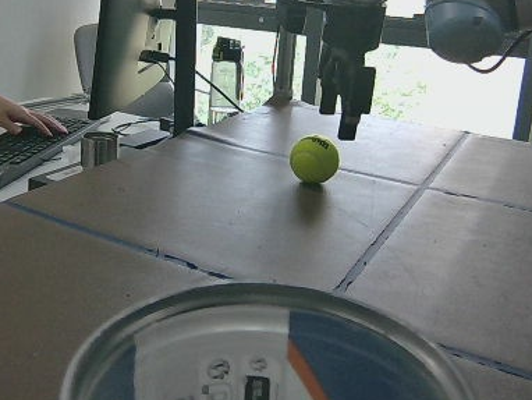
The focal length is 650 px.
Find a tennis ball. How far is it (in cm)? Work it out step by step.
Location: (315, 154)
Opposite edges: (290, 159), (339, 159)
Span in the image = 339 - 290 = 49 px
Real span: about 6.5 cm
Distance = focal length * real span / span in the image = 650 * 6.5 / 49 = 86.2 cm
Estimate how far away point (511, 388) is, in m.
0.467
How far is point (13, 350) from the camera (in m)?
0.477
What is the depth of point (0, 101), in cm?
140.5
